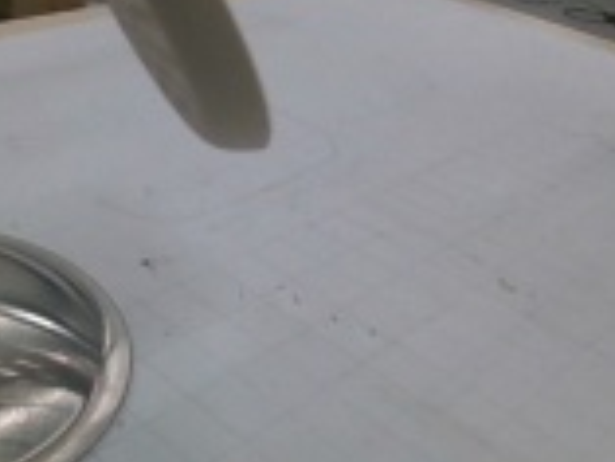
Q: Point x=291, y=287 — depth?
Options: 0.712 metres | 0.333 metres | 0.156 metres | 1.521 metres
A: 0.333 metres
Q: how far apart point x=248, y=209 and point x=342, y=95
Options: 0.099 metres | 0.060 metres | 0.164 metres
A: 0.164 metres
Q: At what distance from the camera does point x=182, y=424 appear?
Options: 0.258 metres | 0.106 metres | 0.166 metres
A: 0.258 metres
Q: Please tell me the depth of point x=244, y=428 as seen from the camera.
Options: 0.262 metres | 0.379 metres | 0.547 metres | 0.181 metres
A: 0.262 metres
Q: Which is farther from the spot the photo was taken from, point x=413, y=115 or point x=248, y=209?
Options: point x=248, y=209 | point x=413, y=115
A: point x=413, y=115
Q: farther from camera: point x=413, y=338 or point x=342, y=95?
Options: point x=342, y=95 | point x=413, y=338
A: point x=342, y=95
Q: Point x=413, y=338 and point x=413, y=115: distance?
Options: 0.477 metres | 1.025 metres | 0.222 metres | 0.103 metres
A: 0.222 metres
